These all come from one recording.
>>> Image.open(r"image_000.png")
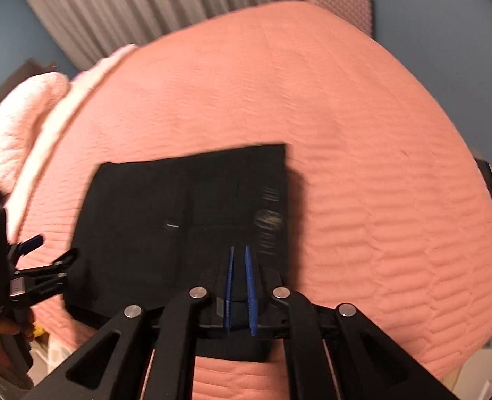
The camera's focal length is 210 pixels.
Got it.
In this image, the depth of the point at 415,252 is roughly 5.9 inches.
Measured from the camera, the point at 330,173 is 8.4 inches away.
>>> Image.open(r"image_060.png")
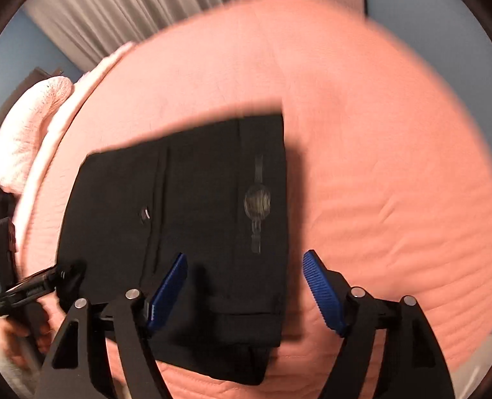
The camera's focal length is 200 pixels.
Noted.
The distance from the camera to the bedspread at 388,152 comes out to 5.4 inches.
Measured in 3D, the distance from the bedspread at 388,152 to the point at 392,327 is 5.7 inches.
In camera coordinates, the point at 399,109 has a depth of 5.9 inches.
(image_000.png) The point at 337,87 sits 11.3 inches from the camera.
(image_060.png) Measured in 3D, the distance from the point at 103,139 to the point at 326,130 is 16.6 inches.
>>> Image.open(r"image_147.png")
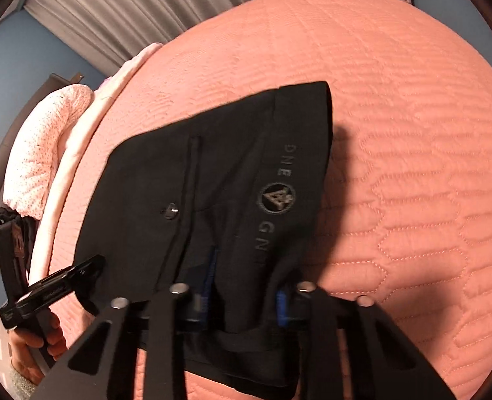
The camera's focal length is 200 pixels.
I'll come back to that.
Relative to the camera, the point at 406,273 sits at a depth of 3.5 inches.
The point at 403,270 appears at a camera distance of 3.6 inches.
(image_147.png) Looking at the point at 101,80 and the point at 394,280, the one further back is the point at 101,80.
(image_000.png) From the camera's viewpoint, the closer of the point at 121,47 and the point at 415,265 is the point at 415,265.
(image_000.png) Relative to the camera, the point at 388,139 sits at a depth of 8.5 inches.
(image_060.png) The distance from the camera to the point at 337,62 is 8.1 inches.
